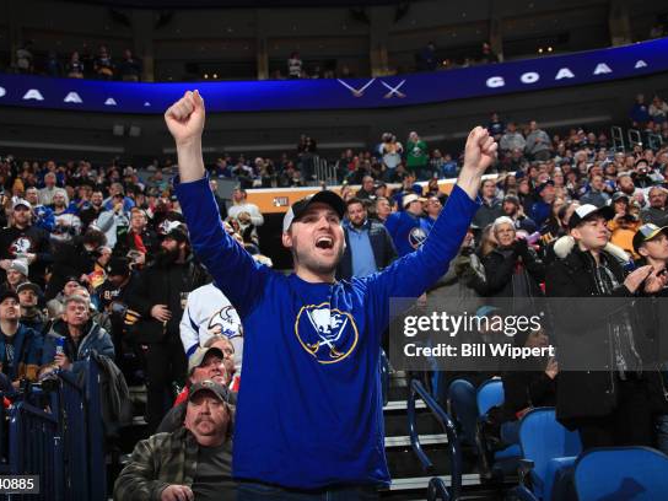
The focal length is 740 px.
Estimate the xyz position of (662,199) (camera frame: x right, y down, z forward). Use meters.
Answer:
(3.43, -0.53, 7.83)

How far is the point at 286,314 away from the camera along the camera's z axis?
209 cm

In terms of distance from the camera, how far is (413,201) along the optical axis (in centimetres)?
809

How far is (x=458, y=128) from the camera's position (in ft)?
75.9

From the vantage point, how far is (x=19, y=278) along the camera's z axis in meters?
6.83

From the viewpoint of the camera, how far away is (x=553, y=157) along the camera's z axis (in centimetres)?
1633

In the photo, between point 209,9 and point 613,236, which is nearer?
point 613,236

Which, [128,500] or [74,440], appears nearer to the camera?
[128,500]

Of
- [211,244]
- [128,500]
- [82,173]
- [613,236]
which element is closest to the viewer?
[211,244]

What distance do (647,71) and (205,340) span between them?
64.7ft

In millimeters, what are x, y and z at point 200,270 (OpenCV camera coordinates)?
(-1037, 158, 5773)

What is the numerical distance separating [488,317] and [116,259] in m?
3.44

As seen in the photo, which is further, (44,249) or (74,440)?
(44,249)

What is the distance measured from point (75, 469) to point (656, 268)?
3.51 meters

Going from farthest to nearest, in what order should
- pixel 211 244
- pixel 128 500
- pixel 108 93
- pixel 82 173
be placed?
1. pixel 108 93
2. pixel 82 173
3. pixel 128 500
4. pixel 211 244

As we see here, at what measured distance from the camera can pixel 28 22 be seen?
22490 millimetres

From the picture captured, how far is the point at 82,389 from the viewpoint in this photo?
456 cm

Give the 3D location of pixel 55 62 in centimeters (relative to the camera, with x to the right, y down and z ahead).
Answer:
(-792, -537, 2104)

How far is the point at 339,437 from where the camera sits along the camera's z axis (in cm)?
193

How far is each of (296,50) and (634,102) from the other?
10.8 meters

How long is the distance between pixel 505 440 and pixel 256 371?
9.66 ft

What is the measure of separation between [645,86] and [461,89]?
5.24 metres

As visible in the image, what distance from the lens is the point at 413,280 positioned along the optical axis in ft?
7.37
